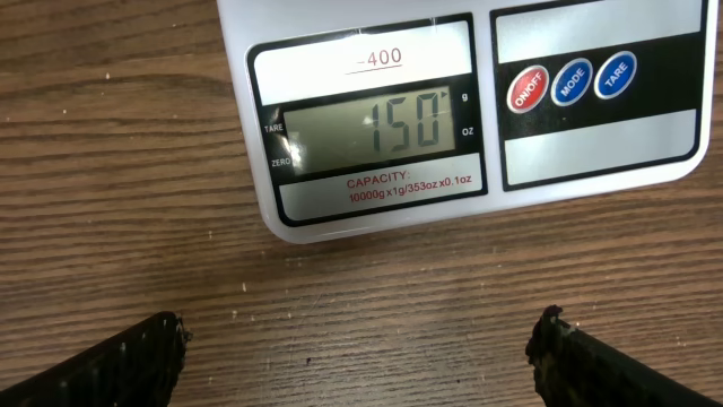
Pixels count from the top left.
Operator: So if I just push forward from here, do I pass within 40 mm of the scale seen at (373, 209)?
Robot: yes
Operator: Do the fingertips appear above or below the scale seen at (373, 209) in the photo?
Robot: below
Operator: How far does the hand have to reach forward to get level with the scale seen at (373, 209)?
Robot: roughly 3.6 cm
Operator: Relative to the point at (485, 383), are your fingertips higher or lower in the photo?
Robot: higher
